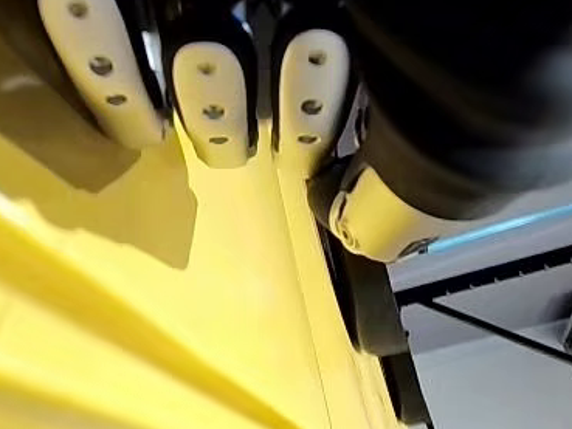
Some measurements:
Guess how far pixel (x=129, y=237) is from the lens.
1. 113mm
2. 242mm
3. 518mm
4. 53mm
1.
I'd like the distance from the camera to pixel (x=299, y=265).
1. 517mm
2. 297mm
2.
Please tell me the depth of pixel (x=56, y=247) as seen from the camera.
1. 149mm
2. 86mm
2.
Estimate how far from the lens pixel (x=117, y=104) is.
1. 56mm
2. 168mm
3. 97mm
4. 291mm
3.
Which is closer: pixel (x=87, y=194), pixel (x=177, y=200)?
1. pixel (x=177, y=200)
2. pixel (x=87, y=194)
2.
